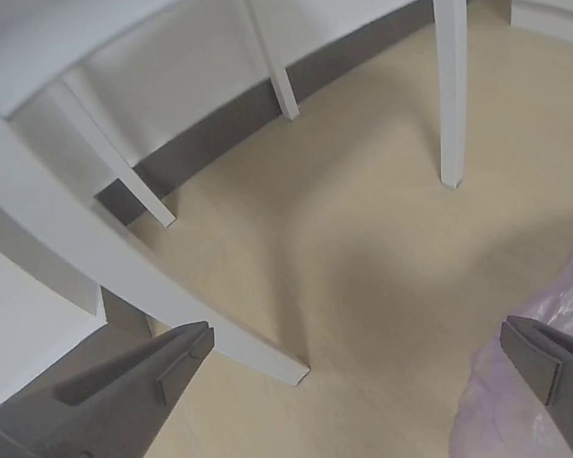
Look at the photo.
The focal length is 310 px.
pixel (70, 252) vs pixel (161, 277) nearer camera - pixel (70, 252)
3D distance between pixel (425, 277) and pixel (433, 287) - 1.7 cm
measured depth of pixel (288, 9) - 52.9 cm
